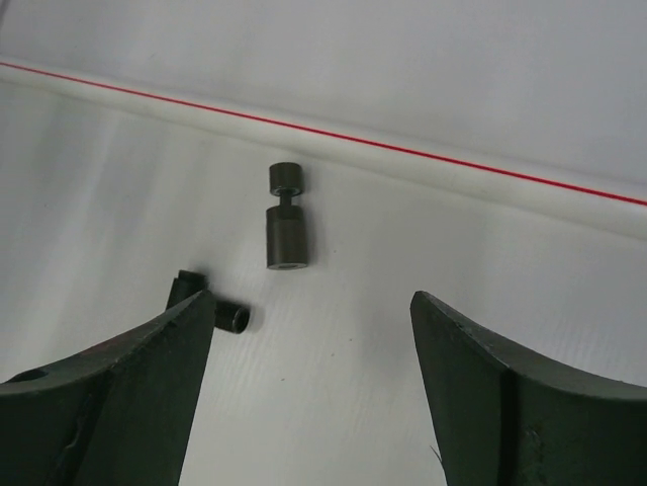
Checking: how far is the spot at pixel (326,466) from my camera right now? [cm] That's 24.9 cm.
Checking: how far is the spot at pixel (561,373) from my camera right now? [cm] That's 7.8 cm.
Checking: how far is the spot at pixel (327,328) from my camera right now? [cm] That's 26.2 cm.
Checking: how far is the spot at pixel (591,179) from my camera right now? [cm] That's 21.2 cm.
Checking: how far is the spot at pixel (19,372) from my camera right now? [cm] That's 35.9 cm.
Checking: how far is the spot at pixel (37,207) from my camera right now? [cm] That's 38.4 cm.
